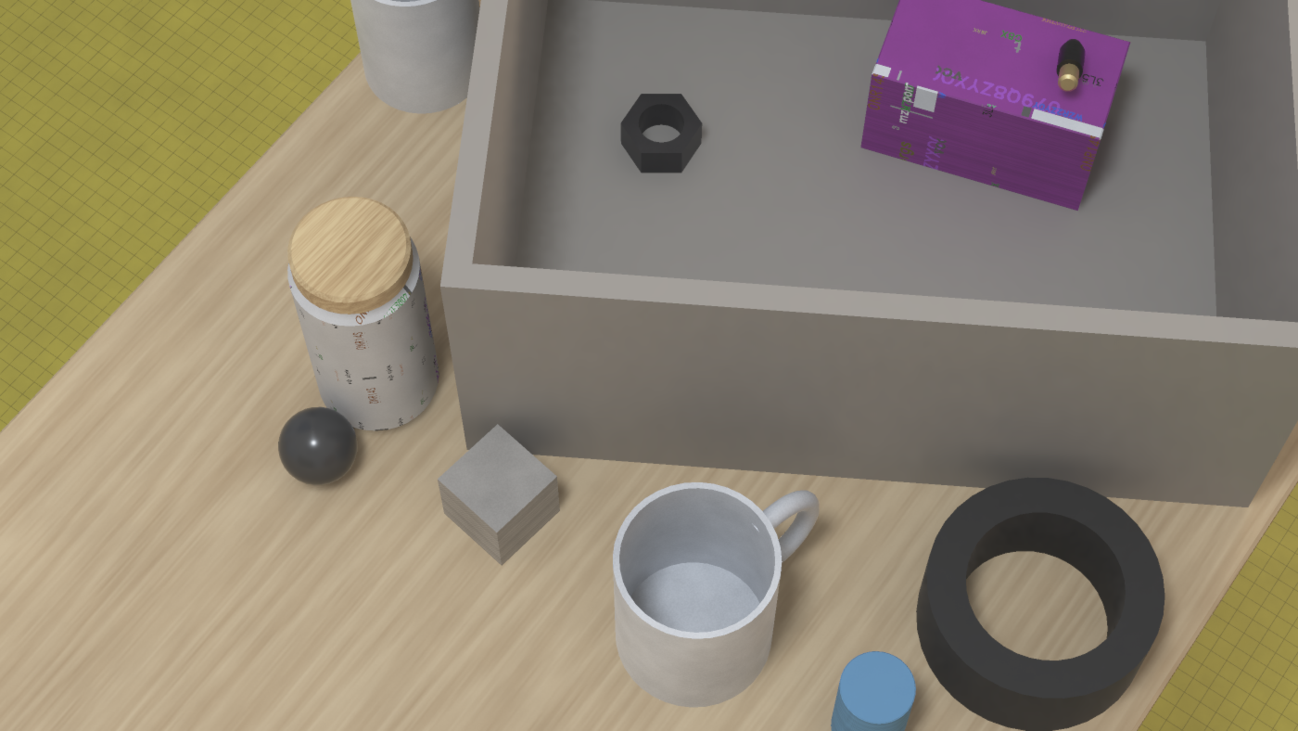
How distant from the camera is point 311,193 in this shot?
4.078ft

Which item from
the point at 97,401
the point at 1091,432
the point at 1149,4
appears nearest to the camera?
the point at 1091,432

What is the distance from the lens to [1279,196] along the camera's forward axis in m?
1.081

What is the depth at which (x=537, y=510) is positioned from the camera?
112.8cm

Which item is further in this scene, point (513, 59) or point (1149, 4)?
point (1149, 4)

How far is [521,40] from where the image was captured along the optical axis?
1.170 meters

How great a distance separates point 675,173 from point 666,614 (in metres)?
0.258

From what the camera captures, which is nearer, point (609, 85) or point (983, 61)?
point (983, 61)

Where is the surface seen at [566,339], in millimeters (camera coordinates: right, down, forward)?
(-38, -12, 1056)

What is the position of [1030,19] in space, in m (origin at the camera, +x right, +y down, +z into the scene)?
(0.203, -0.184, 1.207)

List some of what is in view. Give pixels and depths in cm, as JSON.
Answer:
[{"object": "block", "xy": [499, 494], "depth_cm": 111.3}]

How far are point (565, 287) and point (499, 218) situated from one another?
117 mm

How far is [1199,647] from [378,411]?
1.180 m

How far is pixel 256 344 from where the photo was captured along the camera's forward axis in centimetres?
119.9

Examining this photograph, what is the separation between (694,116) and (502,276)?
25.3 centimetres

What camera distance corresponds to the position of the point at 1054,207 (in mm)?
1235

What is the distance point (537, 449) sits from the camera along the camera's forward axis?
1.164 m

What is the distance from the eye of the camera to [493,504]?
1111 mm
